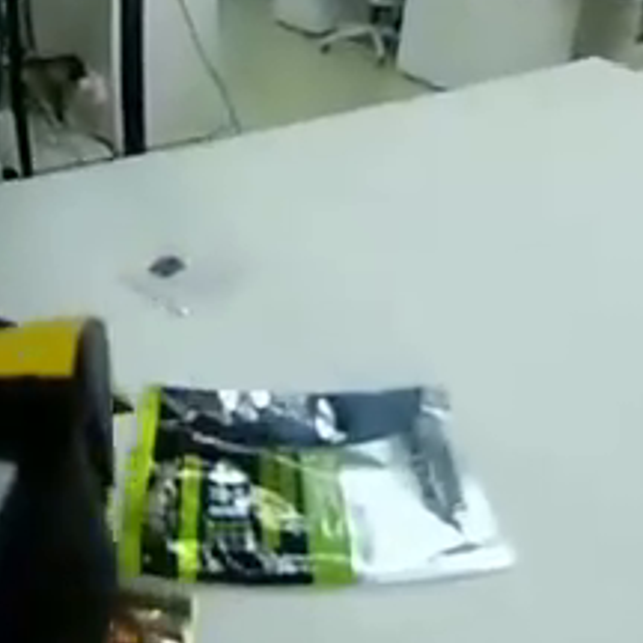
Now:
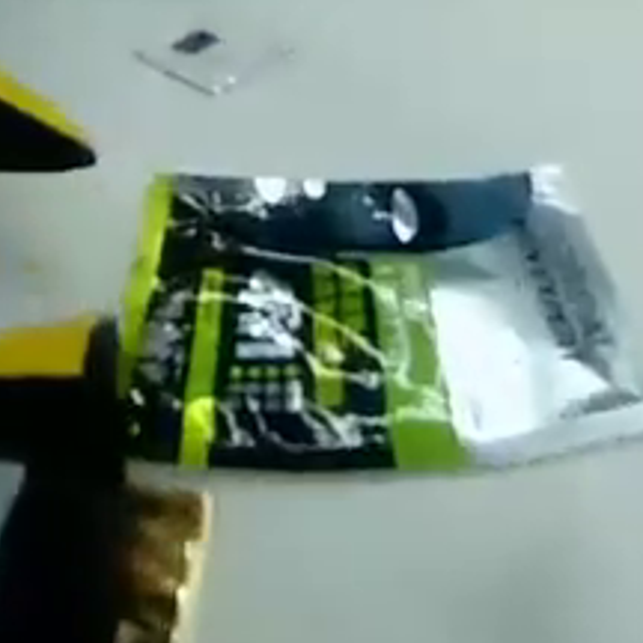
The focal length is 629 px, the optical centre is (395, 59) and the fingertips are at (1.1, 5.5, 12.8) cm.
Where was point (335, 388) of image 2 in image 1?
[275, 536]
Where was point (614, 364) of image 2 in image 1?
[466, 524]
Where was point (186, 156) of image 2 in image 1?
[164, 369]
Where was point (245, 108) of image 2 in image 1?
[209, 328]
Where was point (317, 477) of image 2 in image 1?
[268, 590]
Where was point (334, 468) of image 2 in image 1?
[280, 584]
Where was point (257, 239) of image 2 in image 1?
[221, 436]
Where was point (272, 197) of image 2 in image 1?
[231, 406]
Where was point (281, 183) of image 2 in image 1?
[237, 394]
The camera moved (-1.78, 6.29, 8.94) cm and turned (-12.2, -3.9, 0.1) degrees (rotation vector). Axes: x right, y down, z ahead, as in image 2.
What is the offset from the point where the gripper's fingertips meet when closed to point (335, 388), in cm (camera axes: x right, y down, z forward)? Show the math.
Match in image 1: (275, 536)
Lens distortion: too large to triangulate
Depth ≈ 16.2 cm
Right of the camera ≈ -1.7 cm
Down from the camera ≈ 9.4 cm
Offset = (right, down, depth) − fingertips = (-1.7, 9.4, 16.2) − (1.1, 5.5, 12.8) = (-2.8, 3.9, 3.4) cm
Between the fingers? no
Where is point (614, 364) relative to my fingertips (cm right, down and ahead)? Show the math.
Match in image 1: (466, 524)
Lens distortion: too large to triangulate
Depth ≈ 17.5 cm
Right of the camera ≈ 7.0 cm
Down from the camera ≈ 9.8 cm
Offset = (right, down, depth) − fingertips = (7.0, 9.8, 17.5) − (1.1, 5.5, 12.8) = (5.9, 4.3, 4.7) cm
Between the fingers? no
